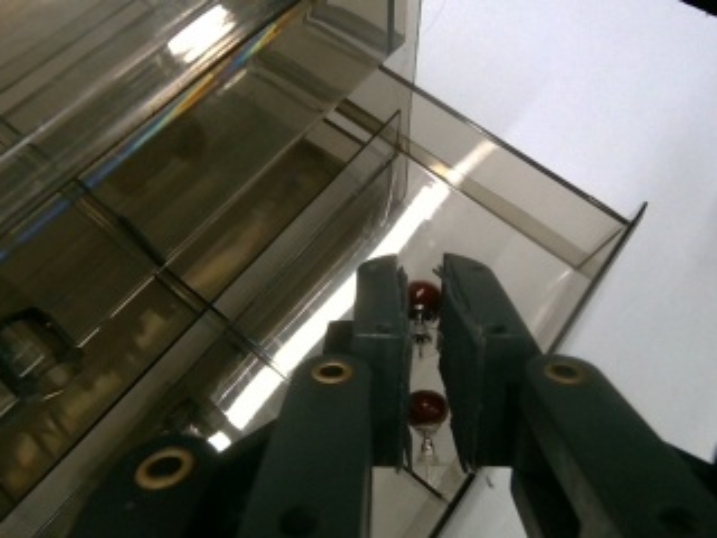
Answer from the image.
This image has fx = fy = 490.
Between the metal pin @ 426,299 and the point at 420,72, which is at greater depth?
The point at 420,72, I'd say.
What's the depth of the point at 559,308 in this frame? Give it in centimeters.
Roughly 16.4 cm from the viewpoint.
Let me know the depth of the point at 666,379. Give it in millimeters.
Roughly 153 mm from the viewpoint.
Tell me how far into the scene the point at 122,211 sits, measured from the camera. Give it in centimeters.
7.9 cm or so.
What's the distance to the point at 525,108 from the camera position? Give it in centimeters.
Roughly 20.2 cm from the viewpoint.
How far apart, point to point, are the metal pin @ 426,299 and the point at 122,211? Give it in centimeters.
Best guess: 5.7 cm.
